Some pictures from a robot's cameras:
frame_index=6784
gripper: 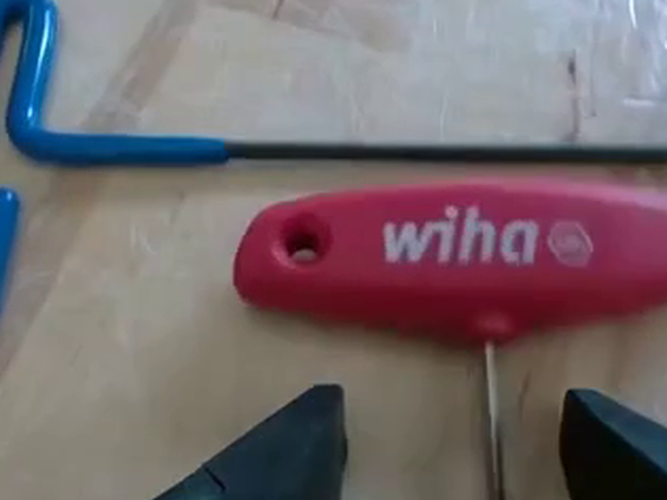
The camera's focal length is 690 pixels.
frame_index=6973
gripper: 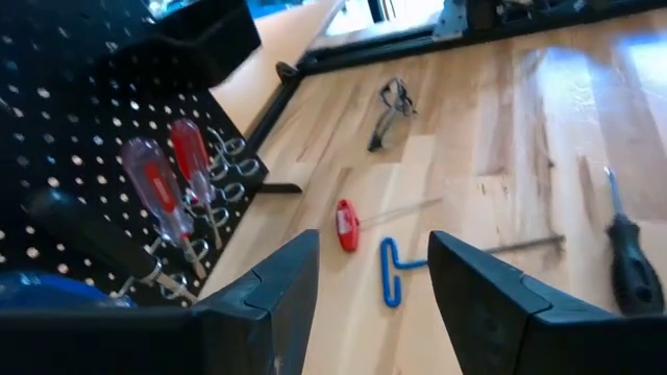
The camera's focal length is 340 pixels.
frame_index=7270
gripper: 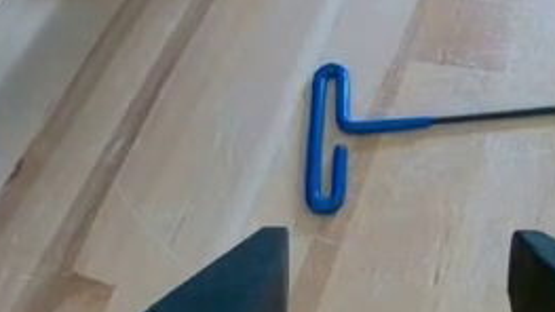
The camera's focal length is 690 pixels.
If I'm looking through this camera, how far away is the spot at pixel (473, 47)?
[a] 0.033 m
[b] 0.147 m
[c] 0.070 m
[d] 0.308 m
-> [d]
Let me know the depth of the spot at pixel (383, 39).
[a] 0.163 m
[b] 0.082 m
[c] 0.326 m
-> [c]
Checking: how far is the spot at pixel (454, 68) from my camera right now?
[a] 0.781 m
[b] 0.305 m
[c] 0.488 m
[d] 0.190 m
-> [b]
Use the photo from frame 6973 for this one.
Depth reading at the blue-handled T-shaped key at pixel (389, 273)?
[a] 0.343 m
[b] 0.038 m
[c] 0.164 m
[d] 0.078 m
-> [a]
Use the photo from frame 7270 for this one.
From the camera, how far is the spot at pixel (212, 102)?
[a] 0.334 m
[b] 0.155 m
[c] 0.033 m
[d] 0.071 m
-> [a]
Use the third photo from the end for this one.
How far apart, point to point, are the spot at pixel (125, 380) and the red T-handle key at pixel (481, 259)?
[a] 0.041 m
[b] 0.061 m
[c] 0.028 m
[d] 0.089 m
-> [b]
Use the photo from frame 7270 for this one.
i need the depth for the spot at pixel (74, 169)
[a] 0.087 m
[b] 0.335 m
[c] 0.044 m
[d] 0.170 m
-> [b]
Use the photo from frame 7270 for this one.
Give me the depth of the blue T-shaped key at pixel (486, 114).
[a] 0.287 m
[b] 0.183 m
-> [a]
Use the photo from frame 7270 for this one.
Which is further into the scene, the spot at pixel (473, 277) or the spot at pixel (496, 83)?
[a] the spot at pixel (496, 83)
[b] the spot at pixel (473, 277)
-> [a]
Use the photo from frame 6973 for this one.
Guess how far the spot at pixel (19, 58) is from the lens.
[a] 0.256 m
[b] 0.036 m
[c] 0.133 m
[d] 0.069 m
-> [a]
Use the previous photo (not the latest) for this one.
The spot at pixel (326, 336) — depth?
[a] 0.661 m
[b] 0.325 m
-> [b]
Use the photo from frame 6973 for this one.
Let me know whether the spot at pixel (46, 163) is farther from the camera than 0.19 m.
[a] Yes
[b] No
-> [a]
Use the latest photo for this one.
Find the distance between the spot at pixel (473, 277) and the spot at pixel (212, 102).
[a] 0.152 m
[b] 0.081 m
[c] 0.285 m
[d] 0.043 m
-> [a]
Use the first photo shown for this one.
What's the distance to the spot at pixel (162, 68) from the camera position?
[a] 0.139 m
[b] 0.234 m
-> [a]
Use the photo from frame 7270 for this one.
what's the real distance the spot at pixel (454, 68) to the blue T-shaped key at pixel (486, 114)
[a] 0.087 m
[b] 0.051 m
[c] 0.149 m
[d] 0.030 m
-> [d]
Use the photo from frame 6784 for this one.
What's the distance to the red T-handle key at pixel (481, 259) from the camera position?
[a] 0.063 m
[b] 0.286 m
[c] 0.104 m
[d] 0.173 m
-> [c]
